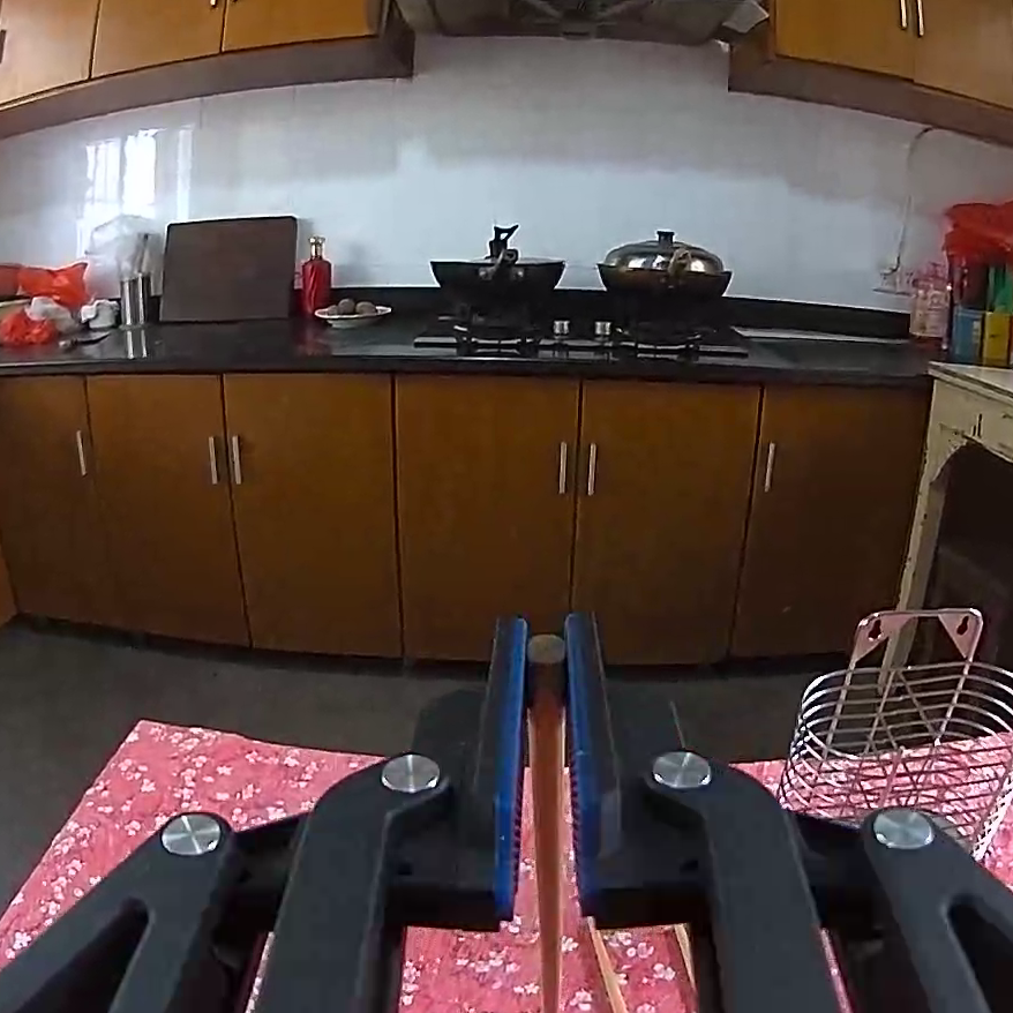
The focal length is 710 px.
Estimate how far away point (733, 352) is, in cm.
155.4
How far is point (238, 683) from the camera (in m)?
1.488
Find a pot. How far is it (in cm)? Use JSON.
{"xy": [662, 269], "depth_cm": 154.4}
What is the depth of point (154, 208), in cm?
182.1
